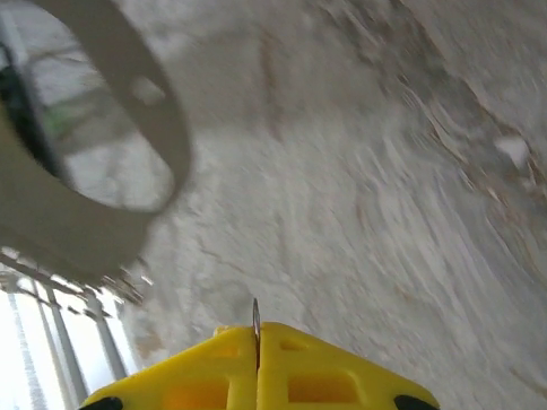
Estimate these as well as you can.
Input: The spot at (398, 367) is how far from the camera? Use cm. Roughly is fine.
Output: 27 cm
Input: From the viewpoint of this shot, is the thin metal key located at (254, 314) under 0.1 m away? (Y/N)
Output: N
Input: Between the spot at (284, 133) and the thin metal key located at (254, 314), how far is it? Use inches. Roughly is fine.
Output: 6 in
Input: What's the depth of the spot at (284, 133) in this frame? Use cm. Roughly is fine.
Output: 35 cm
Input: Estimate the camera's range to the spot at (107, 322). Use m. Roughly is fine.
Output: 0.31 m
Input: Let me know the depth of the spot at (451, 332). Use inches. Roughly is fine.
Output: 11 in
